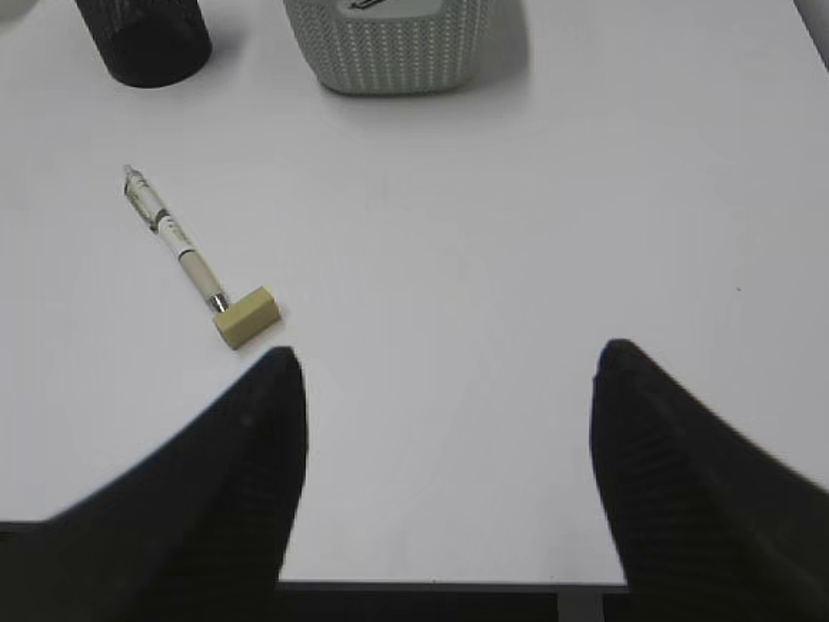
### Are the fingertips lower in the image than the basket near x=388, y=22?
yes

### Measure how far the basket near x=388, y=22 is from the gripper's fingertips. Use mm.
363 mm

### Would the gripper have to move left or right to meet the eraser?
left

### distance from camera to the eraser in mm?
370 mm

